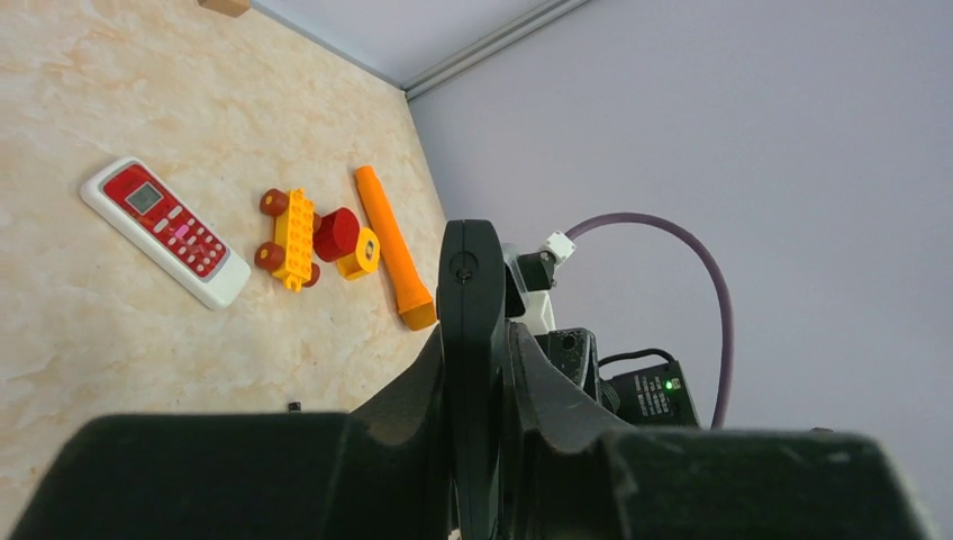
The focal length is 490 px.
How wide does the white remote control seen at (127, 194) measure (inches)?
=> 2.0 in, roughly.
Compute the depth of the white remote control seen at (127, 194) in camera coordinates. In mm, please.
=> Looks like 360 mm.
